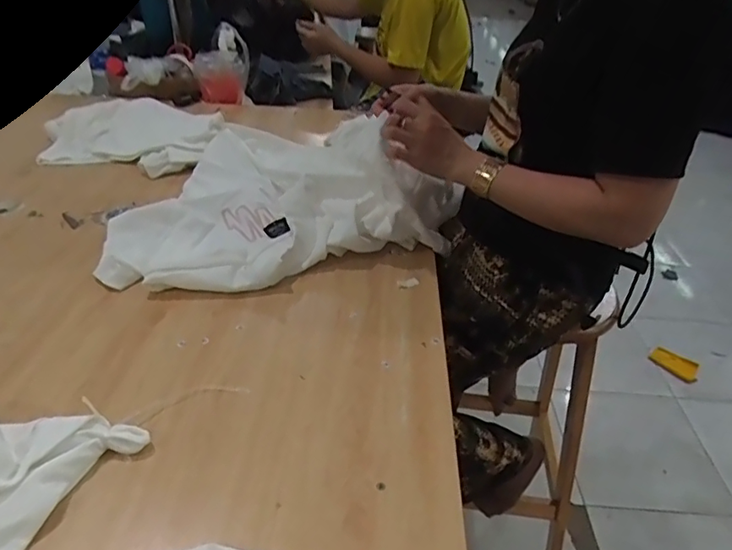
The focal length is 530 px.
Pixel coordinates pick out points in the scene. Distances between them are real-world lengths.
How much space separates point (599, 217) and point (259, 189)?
52.0 cm

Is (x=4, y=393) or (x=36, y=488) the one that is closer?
(x=36, y=488)

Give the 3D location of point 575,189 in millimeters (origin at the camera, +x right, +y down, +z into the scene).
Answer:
(246, -101, 623)

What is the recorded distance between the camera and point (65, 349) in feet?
1.967

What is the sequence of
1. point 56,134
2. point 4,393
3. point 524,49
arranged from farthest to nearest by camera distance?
point 56,134, point 524,49, point 4,393

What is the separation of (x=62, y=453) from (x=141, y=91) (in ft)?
3.433

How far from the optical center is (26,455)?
1.456 feet

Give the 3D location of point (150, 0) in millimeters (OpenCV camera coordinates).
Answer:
(-628, -798, 1540)

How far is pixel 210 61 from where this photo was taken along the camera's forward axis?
4.247ft

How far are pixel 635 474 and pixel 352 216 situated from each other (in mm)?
1142

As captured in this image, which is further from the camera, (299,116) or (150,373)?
(299,116)

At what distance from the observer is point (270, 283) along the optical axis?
2.287 ft

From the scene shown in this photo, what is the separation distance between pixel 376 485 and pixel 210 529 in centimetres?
14.4

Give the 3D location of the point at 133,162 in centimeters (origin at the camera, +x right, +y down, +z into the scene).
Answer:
(-43.7, -21.1, 99.8)

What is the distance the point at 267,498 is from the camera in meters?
0.458

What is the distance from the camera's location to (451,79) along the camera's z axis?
1.508 metres

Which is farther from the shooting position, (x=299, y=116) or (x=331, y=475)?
(x=299, y=116)

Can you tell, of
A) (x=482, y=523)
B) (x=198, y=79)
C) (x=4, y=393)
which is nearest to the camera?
(x=4, y=393)

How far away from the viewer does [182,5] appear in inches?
59.72

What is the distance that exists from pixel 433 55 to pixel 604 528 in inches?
51.13

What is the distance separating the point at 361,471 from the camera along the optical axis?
1.588 ft

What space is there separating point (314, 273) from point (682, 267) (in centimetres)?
205.3

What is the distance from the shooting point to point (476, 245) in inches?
30.25
